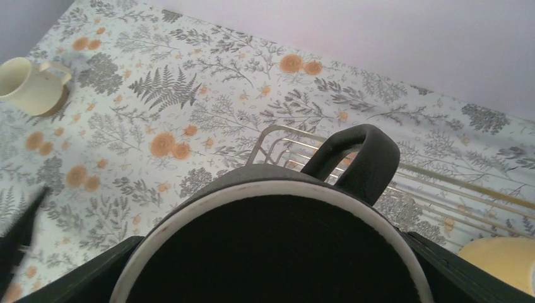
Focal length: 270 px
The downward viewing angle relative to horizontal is 66 deg.
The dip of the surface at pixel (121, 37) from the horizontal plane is 0 deg.
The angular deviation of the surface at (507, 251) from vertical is 9 deg.
